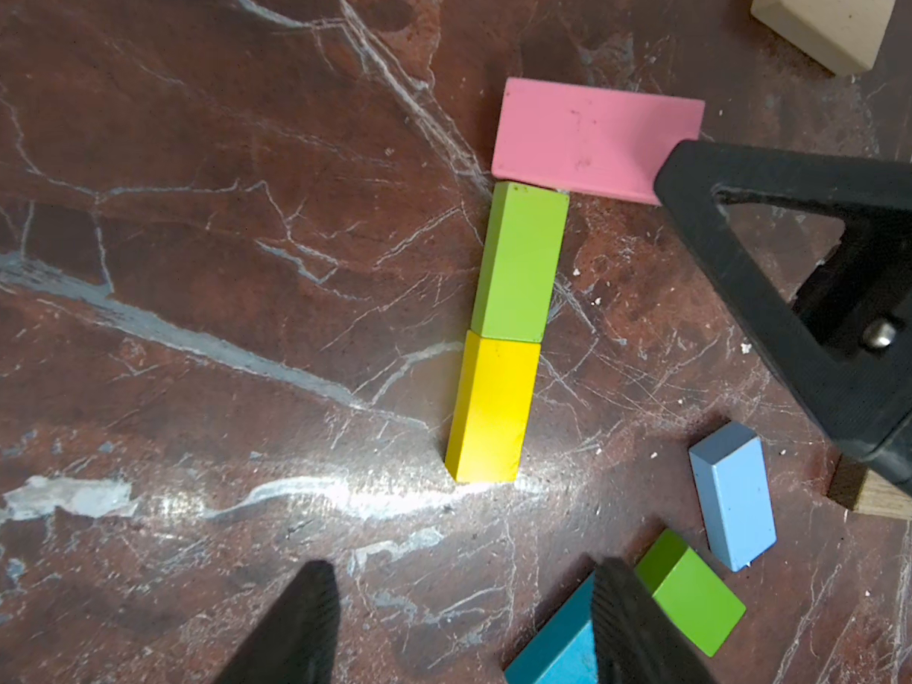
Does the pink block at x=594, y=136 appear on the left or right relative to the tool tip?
Right, that's it.

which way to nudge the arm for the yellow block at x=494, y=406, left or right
Right, I think.

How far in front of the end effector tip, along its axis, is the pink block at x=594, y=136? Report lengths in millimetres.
Something like 97 mm.

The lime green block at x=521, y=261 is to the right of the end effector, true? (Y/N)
Y.

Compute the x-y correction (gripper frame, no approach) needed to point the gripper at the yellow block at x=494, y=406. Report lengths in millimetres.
In the gripper's frame, pointing the fingers straight at the yellow block at x=494, y=406 calls for a shift of 10 mm to the right and 23 mm down.

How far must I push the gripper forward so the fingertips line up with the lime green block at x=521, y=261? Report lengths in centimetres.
Approximately 9.7 cm.

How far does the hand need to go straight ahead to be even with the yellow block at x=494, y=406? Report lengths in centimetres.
Estimated 8.1 cm.

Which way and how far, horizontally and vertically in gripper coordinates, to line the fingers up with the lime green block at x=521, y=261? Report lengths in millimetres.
Go 19 mm to the right and 23 mm up.

